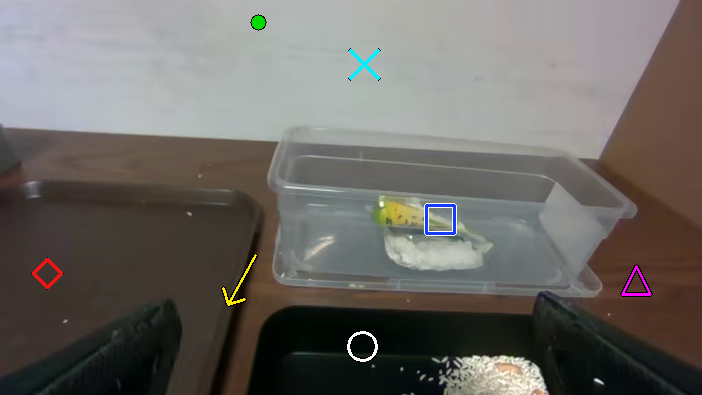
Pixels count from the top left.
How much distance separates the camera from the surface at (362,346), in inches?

approximately 10.6 in

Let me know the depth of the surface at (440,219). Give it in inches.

approximately 12.9 in

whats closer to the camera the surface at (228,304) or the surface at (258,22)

the surface at (228,304)

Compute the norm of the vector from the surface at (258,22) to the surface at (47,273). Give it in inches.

approximately 15.9 in

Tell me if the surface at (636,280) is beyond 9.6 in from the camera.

yes

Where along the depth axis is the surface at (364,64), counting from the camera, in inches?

approximately 21.7 in

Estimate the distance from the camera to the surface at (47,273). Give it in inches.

approximately 12.3 in

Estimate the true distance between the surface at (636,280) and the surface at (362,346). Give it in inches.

approximately 12.6 in

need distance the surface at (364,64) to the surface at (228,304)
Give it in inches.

approximately 16.1 in

